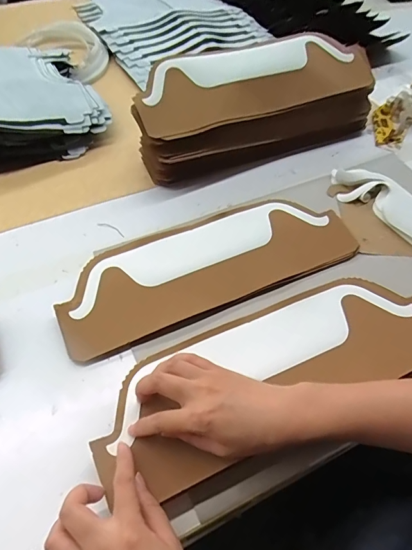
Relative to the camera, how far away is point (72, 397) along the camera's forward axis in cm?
42.5

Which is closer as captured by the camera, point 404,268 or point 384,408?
point 384,408

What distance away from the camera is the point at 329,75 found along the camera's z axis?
644mm

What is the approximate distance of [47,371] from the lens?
17.33 inches

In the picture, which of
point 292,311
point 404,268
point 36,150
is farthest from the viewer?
point 36,150

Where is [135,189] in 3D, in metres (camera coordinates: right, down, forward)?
(-0.115, -0.138, 0.619)

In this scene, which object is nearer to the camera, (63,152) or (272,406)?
(272,406)

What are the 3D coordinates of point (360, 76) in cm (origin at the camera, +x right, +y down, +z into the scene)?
(26.0, -33.4, 64.0)

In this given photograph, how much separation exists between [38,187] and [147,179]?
0.171 metres

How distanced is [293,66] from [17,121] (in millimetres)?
459

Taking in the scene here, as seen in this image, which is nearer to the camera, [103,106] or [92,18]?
[103,106]

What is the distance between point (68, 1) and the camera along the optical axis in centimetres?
94.8

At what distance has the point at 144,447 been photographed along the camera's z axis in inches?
14.45

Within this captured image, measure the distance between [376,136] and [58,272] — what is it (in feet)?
1.971

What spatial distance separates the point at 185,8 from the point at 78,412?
0.898 metres

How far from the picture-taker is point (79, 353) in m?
0.448

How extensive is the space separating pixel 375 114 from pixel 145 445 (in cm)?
71.2

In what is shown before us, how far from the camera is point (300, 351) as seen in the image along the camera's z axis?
0.433 metres

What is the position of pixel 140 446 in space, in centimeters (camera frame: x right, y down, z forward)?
(-6.3, 16.6, 36.7)

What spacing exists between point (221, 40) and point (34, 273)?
671 millimetres

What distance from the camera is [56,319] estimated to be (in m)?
0.466

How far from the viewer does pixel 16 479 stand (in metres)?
0.372

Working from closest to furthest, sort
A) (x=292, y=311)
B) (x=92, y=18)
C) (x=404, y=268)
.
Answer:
1. (x=292, y=311)
2. (x=404, y=268)
3. (x=92, y=18)
